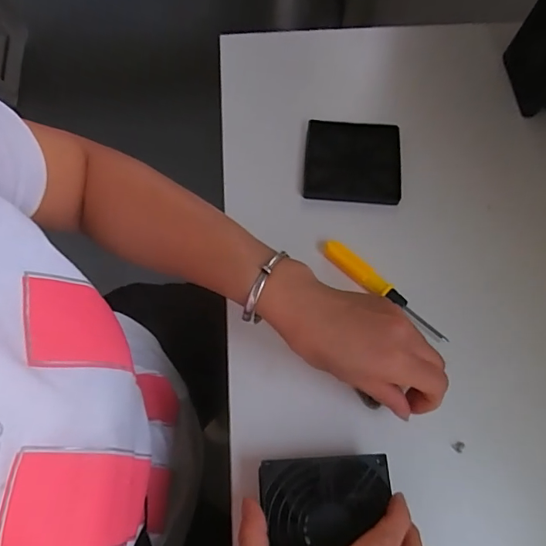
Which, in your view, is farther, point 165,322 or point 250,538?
point 165,322

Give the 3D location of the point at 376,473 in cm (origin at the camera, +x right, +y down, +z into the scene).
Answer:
(7.5, 14.5, 32.4)

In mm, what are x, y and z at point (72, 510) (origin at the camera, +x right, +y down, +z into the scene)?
(-108, 128, 242)

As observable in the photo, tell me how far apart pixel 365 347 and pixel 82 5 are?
2.072 meters

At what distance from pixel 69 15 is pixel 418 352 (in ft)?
6.732

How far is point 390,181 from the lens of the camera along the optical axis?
0.467 m

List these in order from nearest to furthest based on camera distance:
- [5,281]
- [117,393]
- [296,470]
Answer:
[5,281], [117,393], [296,470]

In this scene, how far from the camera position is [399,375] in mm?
304

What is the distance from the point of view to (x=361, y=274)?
408mm

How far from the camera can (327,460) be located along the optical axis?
0.328 meters

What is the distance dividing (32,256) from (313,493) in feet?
0.796

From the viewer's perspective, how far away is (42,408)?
9.35 inches

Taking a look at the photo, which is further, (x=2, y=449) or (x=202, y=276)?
(x=202, y=276)

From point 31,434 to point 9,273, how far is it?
0.285 ft

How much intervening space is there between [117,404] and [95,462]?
0.035 meters

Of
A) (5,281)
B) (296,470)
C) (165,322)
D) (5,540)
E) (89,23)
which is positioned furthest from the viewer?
(89,23)

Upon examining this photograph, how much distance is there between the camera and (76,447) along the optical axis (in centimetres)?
25.1

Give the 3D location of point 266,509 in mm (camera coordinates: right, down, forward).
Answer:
(-4, 166, 314)

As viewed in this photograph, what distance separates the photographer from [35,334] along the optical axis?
248 millimetres

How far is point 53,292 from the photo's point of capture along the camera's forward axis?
26.5cm

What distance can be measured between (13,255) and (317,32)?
18.61 inches

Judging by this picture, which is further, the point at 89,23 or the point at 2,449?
the point at 89,23

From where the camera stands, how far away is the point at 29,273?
257 mm
